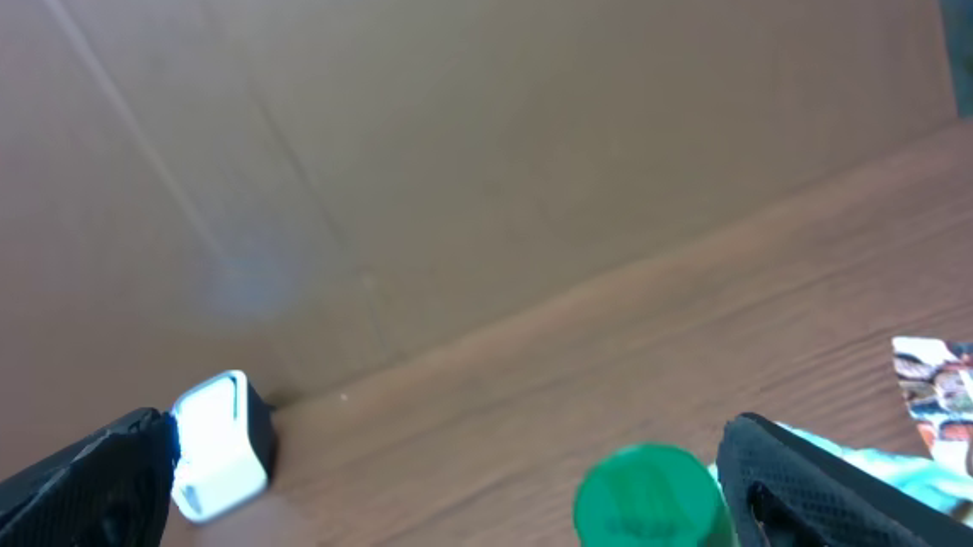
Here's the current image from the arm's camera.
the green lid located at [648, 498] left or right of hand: right
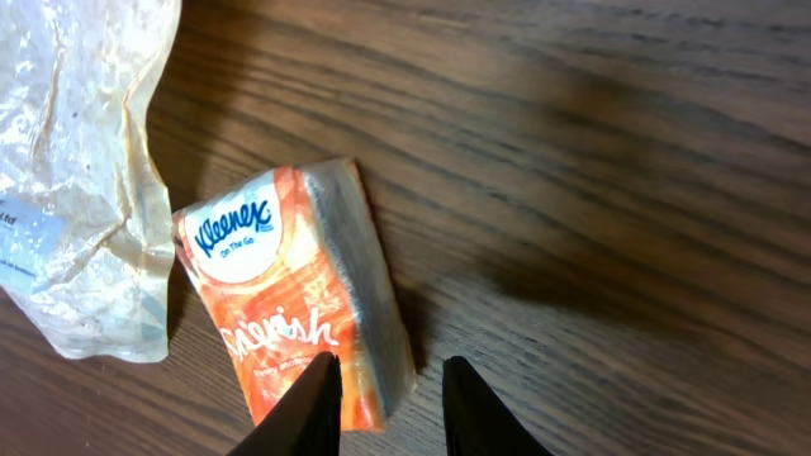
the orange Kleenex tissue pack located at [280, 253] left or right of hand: left
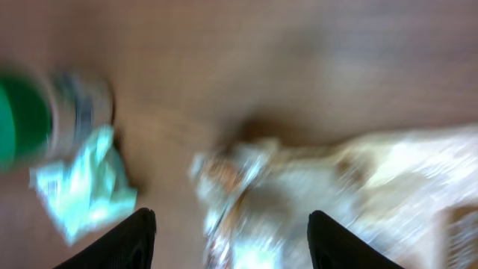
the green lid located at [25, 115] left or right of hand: left
